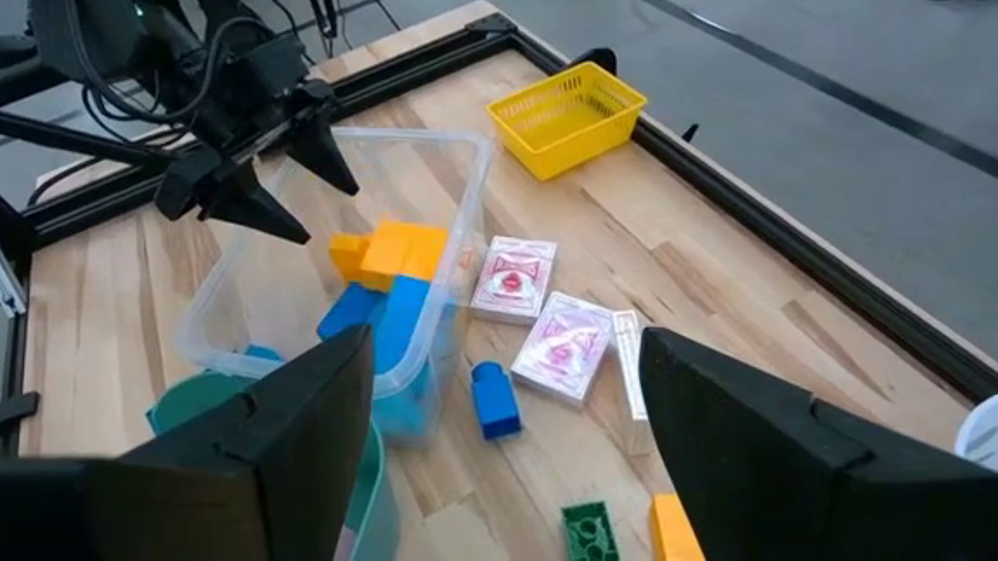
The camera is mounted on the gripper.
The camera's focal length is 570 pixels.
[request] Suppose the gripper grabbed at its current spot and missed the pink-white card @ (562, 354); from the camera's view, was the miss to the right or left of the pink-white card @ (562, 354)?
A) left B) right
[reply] A
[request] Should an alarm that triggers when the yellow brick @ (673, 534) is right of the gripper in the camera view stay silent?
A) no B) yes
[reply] A
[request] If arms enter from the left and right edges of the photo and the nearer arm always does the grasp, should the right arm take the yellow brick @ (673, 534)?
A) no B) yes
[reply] B
